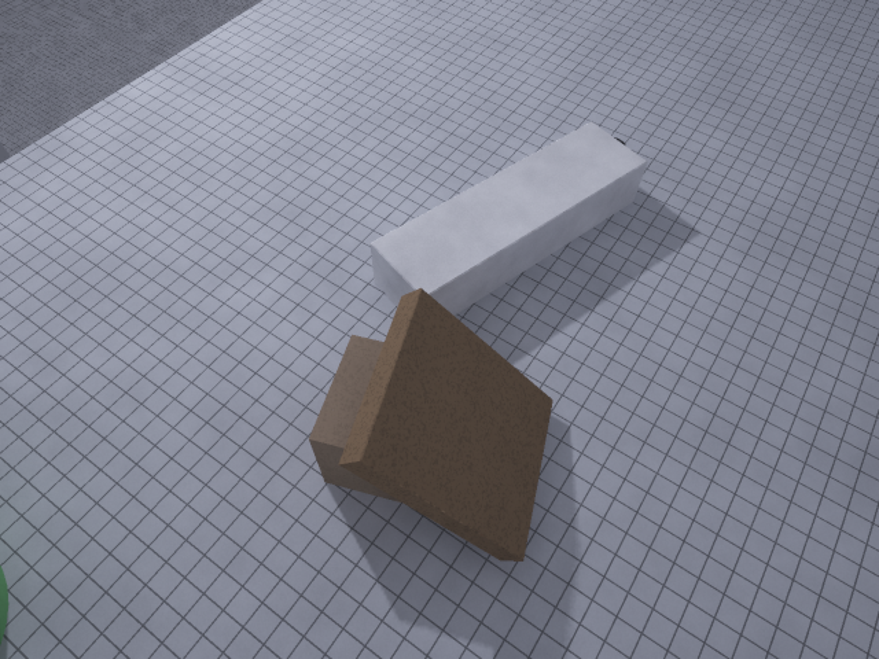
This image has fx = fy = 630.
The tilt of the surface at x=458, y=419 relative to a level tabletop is 45°.
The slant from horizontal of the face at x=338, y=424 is 0°.
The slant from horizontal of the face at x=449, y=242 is 0°.
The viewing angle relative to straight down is 34°.
